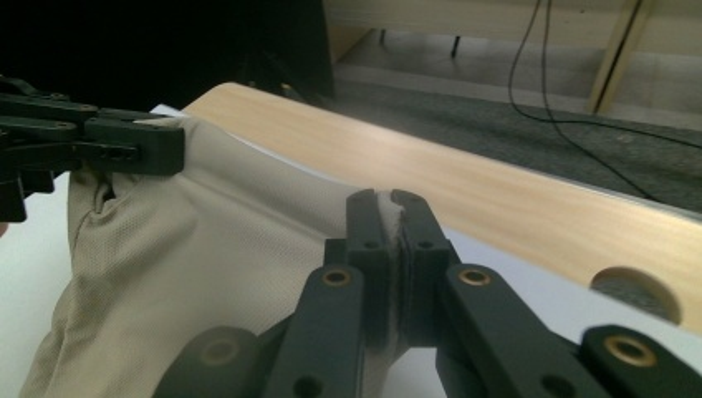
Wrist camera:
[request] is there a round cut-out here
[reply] yes
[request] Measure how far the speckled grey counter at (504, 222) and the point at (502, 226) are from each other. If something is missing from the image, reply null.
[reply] null
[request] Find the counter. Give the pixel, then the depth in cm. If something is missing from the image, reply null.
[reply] (497, 206), 30.3 cm
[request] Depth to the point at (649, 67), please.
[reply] about 137.8 cm
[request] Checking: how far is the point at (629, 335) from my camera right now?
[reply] about 5.5 cm
